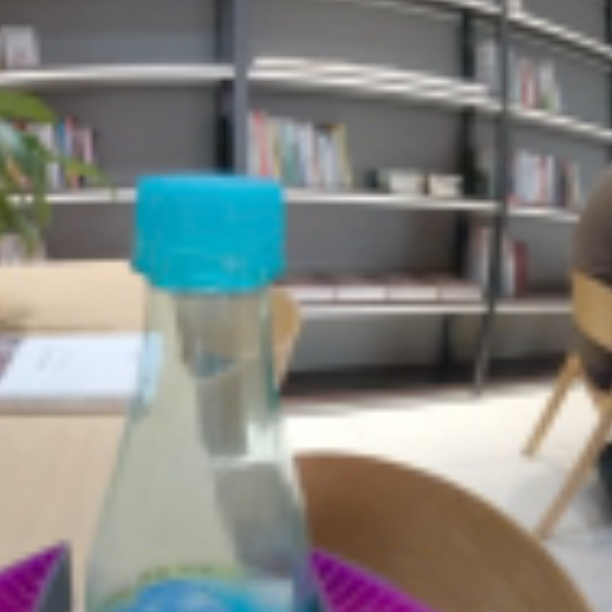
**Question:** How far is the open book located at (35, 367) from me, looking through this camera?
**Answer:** approx. 0.52 metres

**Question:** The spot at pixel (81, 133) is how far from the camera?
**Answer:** approx. 1.83 metres

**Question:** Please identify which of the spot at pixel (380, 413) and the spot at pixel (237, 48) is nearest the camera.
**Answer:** the spot at pixel (237, 48)

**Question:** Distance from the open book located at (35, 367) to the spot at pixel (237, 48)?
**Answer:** approx. 1.50 metres

